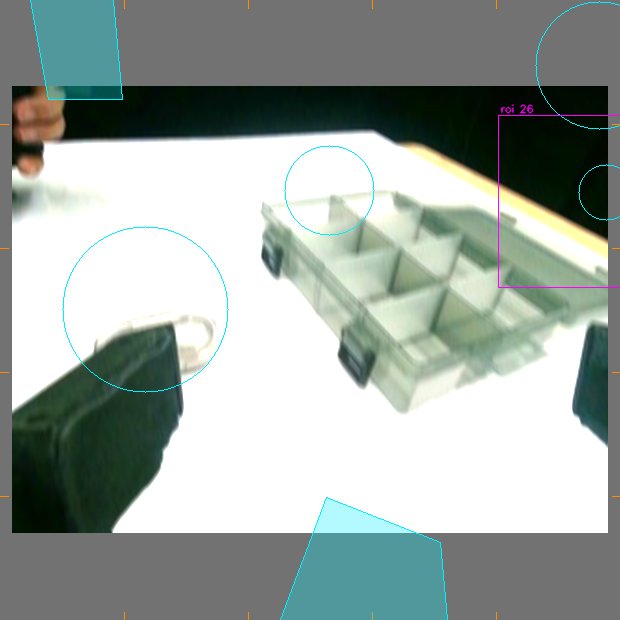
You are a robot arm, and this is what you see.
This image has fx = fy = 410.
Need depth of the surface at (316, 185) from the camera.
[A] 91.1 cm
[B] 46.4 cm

B

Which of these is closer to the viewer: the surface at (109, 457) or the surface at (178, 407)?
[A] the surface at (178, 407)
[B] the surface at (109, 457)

B

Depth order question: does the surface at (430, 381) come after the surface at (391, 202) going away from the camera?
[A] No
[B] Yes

A

